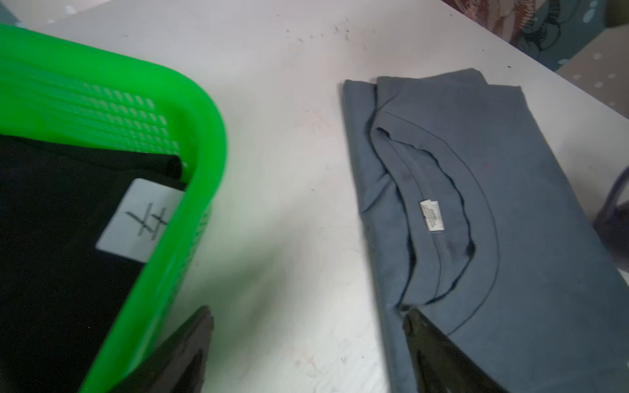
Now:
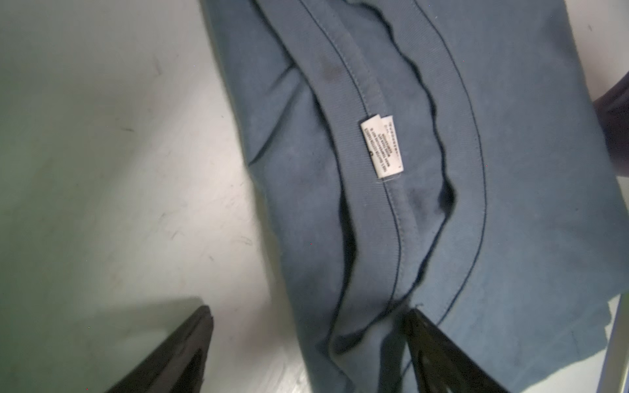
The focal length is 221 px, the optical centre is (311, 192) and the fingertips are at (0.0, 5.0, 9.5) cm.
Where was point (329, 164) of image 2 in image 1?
[402, 218]
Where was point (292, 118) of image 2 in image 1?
[385, 194]
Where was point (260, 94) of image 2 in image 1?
[372, 183]
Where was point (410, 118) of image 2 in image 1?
[448, 203]
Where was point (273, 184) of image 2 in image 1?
[374, 222]
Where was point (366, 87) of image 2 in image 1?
[423, 185]
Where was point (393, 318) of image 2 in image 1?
[437, 305]
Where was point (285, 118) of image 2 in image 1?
[382, 194]
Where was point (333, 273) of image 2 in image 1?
[403, 270]
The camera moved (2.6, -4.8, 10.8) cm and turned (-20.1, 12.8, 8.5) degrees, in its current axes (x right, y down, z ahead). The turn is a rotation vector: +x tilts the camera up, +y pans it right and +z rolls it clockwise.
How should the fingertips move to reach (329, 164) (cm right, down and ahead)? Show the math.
Match in image 1: (402, 218)
Lens distortion: small, but non-square pixels can throw off triangulation
Estimated depth: about 9.9 cm
Right of the camera = (x - centre x) * depth / focal length = (329 - 311) * 9.9 / 221 = 0.8 cm
Down from the camera = (y - centre y) * depth / focal length = (164 - 192) * 9.9 / 221 = -1.3 cm
Offset = (right, down, depth) - fingertips = (0.8, -1.3, 9.9) - (0.0, 5.0, 9.5) = (0.8, -6.3, 0.4) cm
Between the fingers? no
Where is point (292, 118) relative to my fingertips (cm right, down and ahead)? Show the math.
Match in image 1: (385, 194)
Lens distortion: small
Corrected for the turn = (385, 194) rotated by (20.1, -12.8, -8.5) degrees = (329, 107)
Parallax in x = 329 - 292 = 37 px
Pixels from centre = 329 - 311 = 18 px
Depth = (focal length * move right - pixels from centre * move ahead) / parallax = (221 * 2.6 - 18 * 10.8) / 37 = (574.6 - 194.4) / 37 = 380.2 / 37 = 10.3 cm
Right of the camera: about -0.9 cm
Down from the camera: about -3.2 cm
Offset = (right, down, depth) - fingertips = (-0.9, -3.2, 10.3) - (0.0, 5.0, 9.5) = (-0.9, -8.2, 0.8) cm
Between the fingers? no
